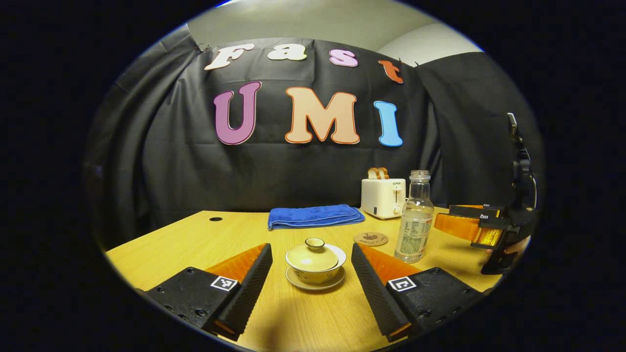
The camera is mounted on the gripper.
camera-nearest of the lidded teacup at (315, 266) and the spot at (247, 165): the lidded teacup at (315, 266)
the spot at (410, 95) camera distance: 70 centimeters
3D dist the spot at (384, 140) to the lidded teacup at (315, 266): 72 centimeters
the spot at (263, 164) depth (from camera): 65 centimeters
the spot at (306, 146) depth from viewpoint: 66 centimeters
distance from the spot at (410, 95) to the spot at (340, 125): 57 centimeters
lens-to-spot at (340, 125) distance: 67 centimeters
